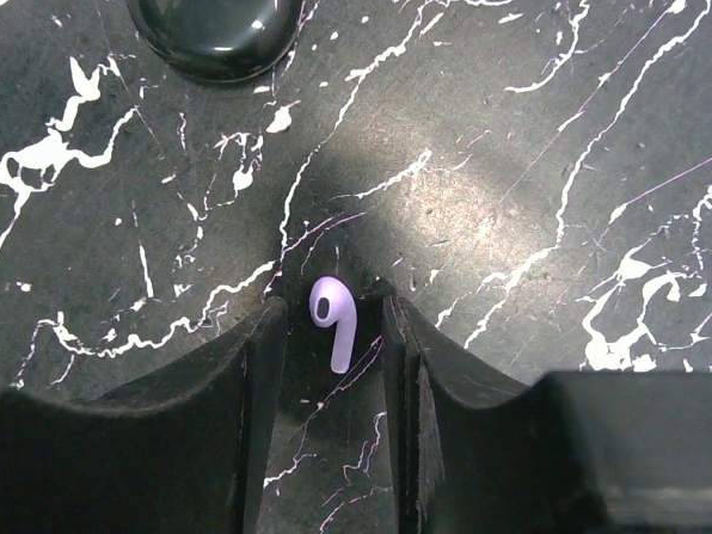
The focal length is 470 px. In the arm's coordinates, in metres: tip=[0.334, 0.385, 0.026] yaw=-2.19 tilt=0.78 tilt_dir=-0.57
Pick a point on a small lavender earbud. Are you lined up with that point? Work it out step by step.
Small lavender earbud: at (332, 306)
Spot straight below the gripper: (333, 304)
Gap right in the picture ≈ -0.001 m
Gap up in the picture ≈ -0.001 m
Picture right, in the arm's axes = (cos(yaw), sin(yaw)) = (cos(-2.19), sin(-2.19)) = (-0.580, -0.814)
Picture up, in the arm's axes = (-sin(yaw), cos(yaw)) = (0.814, -0.580)
Move = gap right × picture right + gap up × picture up = -0.001 × (-0.580, -0.814) + (-0.001) × (0.814, -0.580) = (0.000, 0.001) m
New position = tip + move = (0.334, 0.385) + (0.000, 0.001) = (0.334, 0.386) m
Length of the move = √(0.000² + 0.001²) = 0.001 m
Lined up (within 0.02 m)? 0.001 < 0.02, so yes
